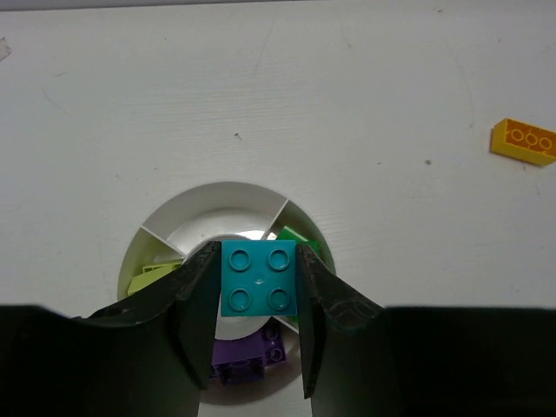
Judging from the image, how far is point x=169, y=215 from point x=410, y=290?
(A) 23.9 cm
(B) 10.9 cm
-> (A)
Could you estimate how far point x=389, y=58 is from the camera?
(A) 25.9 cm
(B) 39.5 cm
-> (B)
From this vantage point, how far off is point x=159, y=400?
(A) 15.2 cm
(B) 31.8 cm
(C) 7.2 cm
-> (C)
